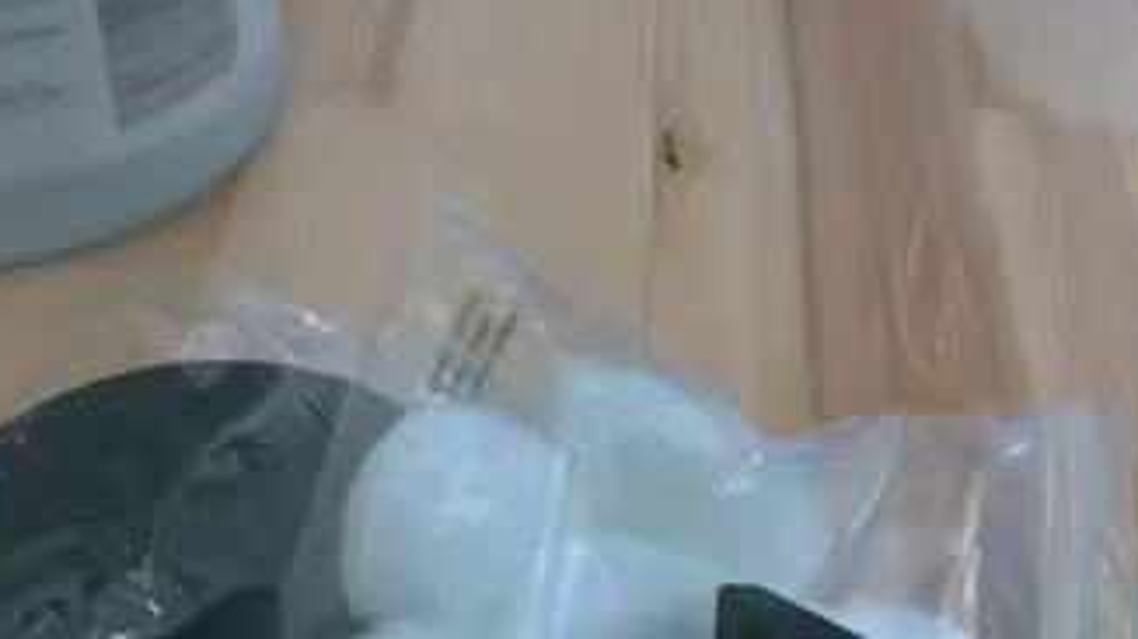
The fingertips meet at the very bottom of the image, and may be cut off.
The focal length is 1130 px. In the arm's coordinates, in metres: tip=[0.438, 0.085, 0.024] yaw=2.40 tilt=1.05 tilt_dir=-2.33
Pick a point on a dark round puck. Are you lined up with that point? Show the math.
Dark round puck: at (144, 501)
Spot straight below the gripper: (516, 637)
Error right in the picture ≈ -0.045 m
Error up in the picture ≈ 0.035 m
Picture right, in the arm's axes = (cos(yaw), sin(yaw)) = (cos(2.40), sin(2.40)) = (-0.737, 0.675)
Picture up, in the arm's axes = (-sin(yaw), cos(yaw)) = (-0.675, -0.737)
Move = error right × picture right + error up × picture up = -0.045 × (-0.737, 0.675) + 0.035 × (-0.675, -0.737) = (0.010, -0.056) m
Target = tip + move = (0.438, 0.085) + (0.010, -0.056) = (0.448, 0.029) m
Distance to move = √(0.010² + (-0.056)²) = 0.057 m
Lined up (within 0.02 m)? 0.057 ≥ 0.02, so no
